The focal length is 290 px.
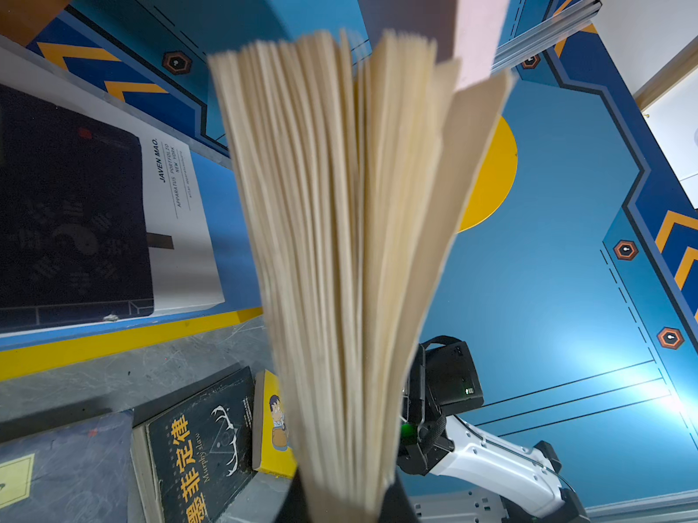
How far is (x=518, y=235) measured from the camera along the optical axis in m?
0.75

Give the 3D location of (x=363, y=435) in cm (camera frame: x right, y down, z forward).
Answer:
(0.3, 3.3, 6.1)

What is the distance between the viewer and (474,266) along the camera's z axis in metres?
0.78

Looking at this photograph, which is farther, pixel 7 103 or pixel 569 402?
pixel 569 402

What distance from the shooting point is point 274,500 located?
0.50 metres

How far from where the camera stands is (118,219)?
0.21 m

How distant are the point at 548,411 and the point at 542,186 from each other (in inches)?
20.20

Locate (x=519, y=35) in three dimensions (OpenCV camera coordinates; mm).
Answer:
(418, -521, 718)

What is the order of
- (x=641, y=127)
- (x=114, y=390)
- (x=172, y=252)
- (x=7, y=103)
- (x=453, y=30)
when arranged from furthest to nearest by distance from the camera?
1. (x=641, y=127)
2. (x=114, y=390)
3. (x=172, y=252)
4. (x=7, y=103)
5. (x=453, y=30)

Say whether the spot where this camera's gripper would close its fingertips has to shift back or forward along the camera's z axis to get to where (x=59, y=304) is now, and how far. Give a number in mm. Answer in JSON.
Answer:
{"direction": "forward", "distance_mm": 69}

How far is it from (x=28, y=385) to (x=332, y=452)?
1.204 feet

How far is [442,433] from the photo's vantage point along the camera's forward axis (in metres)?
0.37

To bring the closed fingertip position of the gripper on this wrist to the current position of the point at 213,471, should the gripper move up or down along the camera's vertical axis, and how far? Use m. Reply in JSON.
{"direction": "down", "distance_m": 0.214}

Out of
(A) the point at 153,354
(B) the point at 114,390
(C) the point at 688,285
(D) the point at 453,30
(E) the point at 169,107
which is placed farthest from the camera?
(C) the point at 688,285

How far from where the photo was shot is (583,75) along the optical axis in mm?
732

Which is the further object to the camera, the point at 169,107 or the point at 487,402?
the point at 487,402

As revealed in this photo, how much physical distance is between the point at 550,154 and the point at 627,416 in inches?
23.25

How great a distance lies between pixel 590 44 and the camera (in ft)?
2.41

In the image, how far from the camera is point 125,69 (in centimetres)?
45.8

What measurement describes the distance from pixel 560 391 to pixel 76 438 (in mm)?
884

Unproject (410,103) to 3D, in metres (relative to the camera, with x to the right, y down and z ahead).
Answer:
(0.011, -0.028, 0.054)

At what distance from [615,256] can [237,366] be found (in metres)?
0.86

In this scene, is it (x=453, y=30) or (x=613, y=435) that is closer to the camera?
(x=453, y=30)

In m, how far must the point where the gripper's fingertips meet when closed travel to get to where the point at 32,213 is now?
0.20

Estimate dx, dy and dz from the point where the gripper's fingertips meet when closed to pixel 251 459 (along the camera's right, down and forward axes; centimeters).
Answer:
(-15.1, 24.0, 36.7)

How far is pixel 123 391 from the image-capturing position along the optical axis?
0.34 m

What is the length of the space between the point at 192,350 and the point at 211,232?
0.21 meters
